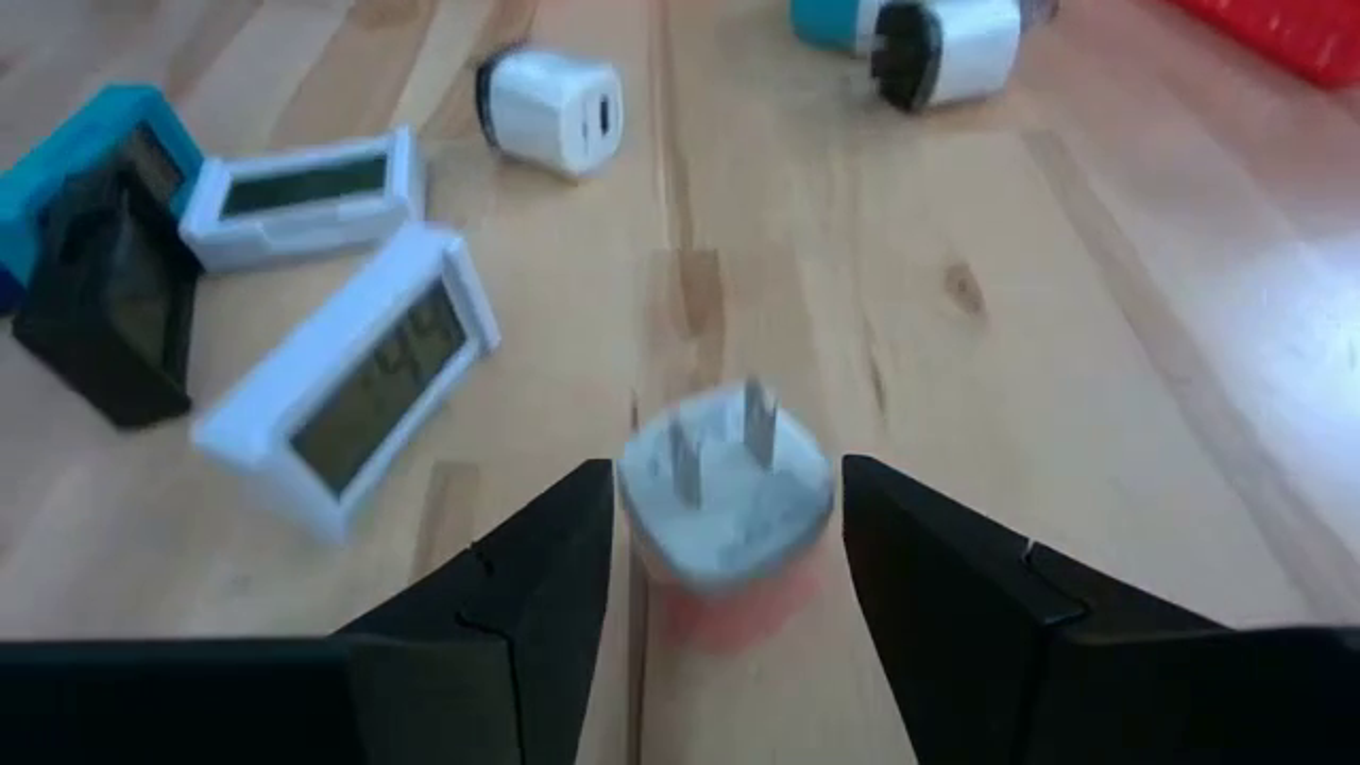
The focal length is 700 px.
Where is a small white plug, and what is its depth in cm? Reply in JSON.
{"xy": [723, 494], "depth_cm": 9.6}
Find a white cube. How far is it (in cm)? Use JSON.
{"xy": [551, 107], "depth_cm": 19.5}
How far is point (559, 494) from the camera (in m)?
0.091
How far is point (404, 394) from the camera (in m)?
0.149
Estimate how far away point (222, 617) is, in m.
0.133
